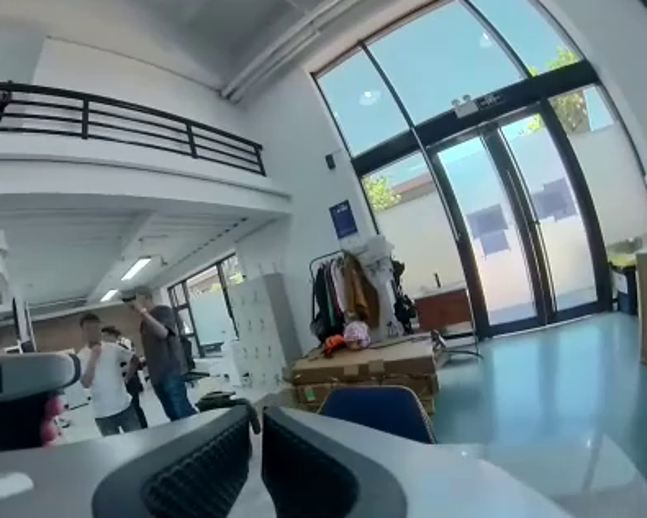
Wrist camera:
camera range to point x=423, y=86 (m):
2.918
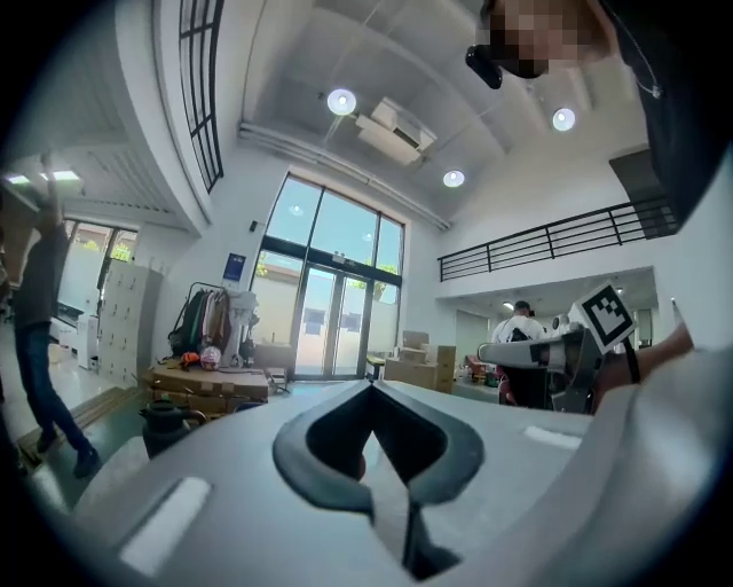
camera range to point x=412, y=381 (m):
2.321
